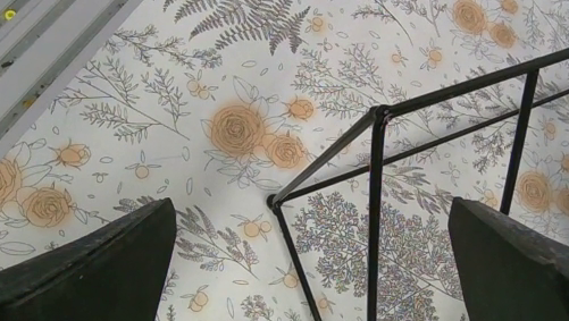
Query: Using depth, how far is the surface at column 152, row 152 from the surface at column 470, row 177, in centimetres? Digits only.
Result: 27.1
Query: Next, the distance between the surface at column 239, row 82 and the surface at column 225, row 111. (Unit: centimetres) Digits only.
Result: 2.8
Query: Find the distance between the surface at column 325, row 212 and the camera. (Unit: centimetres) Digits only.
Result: 38.6
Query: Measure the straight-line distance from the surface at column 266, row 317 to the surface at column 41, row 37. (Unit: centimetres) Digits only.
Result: 27.1
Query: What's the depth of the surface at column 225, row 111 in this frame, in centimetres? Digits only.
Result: 38.6
